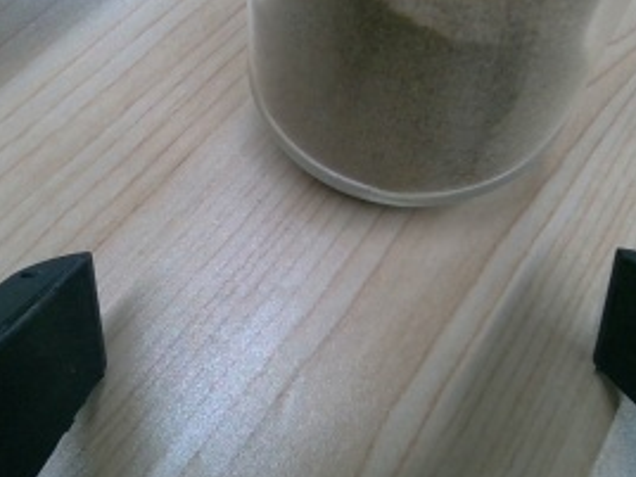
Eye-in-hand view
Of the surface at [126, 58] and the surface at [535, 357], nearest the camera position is the surface at [535, 357].
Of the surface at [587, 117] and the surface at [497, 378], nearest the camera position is the surface at [497, 378].
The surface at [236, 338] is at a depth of 11.9 centimeters.
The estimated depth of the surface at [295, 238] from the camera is 13.0 centimeters.
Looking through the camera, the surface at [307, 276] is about 12.6 centimeters away.
